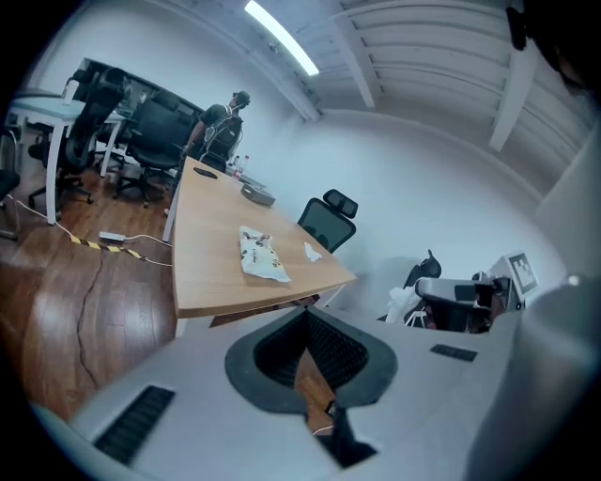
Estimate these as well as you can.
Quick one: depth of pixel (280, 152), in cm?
Looks like 274.4 cm.
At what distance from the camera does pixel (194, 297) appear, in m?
Roughly 0.155 m.
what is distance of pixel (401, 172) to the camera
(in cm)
Maybe 139.4 cm.
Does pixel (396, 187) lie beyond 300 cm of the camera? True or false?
False.
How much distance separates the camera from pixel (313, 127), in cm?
242.5 cm.
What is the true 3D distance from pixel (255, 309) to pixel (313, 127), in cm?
Looks like 324.1 cm.
